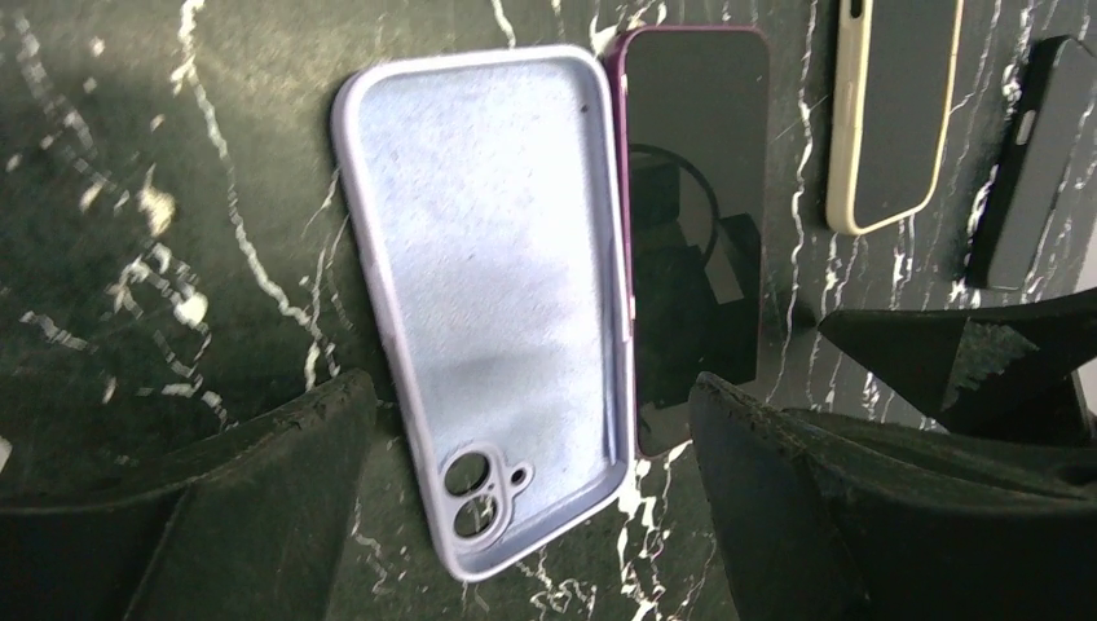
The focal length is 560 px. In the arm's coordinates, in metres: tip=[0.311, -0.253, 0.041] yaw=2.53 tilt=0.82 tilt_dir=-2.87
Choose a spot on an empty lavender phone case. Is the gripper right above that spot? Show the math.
Empty lavender phone case: pixel (492, 286)
Where the gripper would land: (491, 359)
Offset right in the picture ≈ 0.000 m
Offset up in the picture ≈ 0.022 m
Picture right, in the arm's axes = (cos(yaw), sin(yaw)) = (cos(2.53), sin(2.53)) = (-0.819, 0.574)
Picture up, in the arm's axes = (-sin(yaw), cos(yaw)) = (-0.574, -0.819)
Move = offset right × picture right + offset up × picture up = 0.000 × (-0.819, 0.574) + 0.022 × (-0.574, -0.819) = (-0.013, -0.018) m
New position = tip + move = (0.311, -0.253) + (-0.013, -0.018) = (0.298, -0.271) m
Length of the move = √((-0.013)² + (-0.018)²) = 0.022 m
Lined up (within 0.02 m)? 0.022 ≥ 0.02, so no
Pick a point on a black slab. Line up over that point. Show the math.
Black slab: pixel (1036, 155)
Where the gripper would land: (491, 359)
Offset right in the picture ≈ 0.373 m
Offset up in the picture ≈ 0.061 m
Picture right, in the arm's axes = (cos(yaw), sin(yaw)) = (cos(2.53), sin(2.53)) = (-0.819, 0.574)
Picture up, in the arm's axes = (-sin(yaw), cos(yaw)) = (-0.574, -0.819)
Move = offset right × picture right + offset up × picture up = 0.373 × (-0.819, 0.574) + 0.061 × (-0.574, -0.819) = (-0.341, 0.164) m
New position = tip + move = (0.311, -0.253) + (-0.341, 0.164) = (-0.030, -0.089) m
Length of the move = √((-0.341)² + 0.164²) = 0.378 m
Lined up already (within 0.02 m)? 0.378 ≥ 0.02, so no
